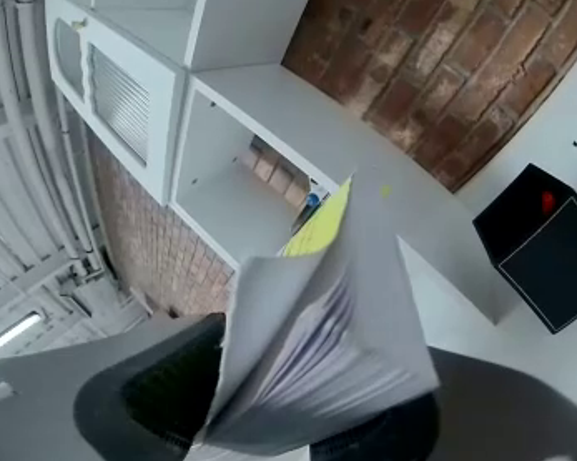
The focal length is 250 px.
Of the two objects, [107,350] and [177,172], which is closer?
[107,350]

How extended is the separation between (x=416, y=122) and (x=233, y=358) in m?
0.46

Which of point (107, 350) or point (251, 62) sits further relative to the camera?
point (251, 62)

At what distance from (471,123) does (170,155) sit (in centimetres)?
50.3

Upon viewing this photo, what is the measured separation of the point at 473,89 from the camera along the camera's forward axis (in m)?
0.32

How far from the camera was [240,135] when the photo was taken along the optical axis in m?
0.48

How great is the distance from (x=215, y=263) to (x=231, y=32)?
1.07 meters

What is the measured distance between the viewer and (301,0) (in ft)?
1.08

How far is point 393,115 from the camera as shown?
0.41 metres

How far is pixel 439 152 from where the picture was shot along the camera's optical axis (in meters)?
0.40

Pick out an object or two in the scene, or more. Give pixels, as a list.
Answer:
- black box (551, 242)

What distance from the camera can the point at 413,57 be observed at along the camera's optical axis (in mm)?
338

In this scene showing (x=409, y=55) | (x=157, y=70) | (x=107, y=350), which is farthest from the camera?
(x=409, y=55)

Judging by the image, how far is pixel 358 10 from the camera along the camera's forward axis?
33.1cm

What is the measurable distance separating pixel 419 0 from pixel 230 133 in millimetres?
409

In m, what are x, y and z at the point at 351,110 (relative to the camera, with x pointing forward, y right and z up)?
(0.436, 0.123, 0.220)

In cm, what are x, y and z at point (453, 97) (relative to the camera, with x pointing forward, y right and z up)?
(33.9, 27.2, 20.3)

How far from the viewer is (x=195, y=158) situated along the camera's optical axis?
1.413 feet
